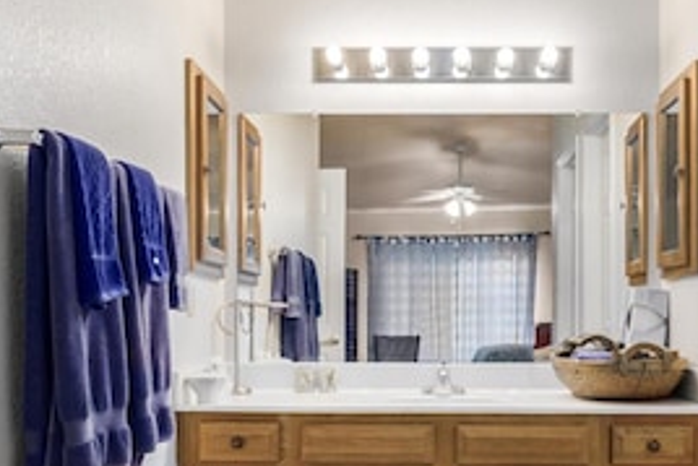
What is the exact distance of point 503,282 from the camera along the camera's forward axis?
2961 millimetres

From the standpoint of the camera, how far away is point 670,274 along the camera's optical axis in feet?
8.48

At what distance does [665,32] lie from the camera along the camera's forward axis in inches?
113

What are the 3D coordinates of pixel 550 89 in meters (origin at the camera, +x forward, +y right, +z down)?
(3.03, 0.79, -0.55)

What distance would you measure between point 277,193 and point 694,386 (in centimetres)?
169

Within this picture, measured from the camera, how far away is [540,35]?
3039mm

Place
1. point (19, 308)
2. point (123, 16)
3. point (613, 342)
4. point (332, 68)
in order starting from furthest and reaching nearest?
1. point (332, 68)
2. point (613, 342)
3. point (123, 16)
4. point (19, 308)

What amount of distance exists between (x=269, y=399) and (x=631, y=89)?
179cm

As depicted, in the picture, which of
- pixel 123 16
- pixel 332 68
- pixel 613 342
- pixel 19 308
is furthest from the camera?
pixel 332 68

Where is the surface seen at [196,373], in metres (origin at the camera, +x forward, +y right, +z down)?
(2.59, -0.50, 0.47)

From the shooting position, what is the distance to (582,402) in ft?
8.22

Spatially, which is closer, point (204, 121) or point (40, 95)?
point (40, 95)

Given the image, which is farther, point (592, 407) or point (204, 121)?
point (204, 121)

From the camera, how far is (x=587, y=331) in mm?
2847

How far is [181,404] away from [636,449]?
1436mm

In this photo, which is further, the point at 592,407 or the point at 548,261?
the point at 548,261

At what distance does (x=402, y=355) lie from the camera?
297 centimetres

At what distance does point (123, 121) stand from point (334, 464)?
3.81 feet

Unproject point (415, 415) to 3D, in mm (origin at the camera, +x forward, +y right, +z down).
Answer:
(2366, 213, 575)

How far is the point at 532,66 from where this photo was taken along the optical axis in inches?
120

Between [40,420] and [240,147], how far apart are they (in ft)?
5.52

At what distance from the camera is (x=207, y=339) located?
9.02 ft

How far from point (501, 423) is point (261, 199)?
1302 mm
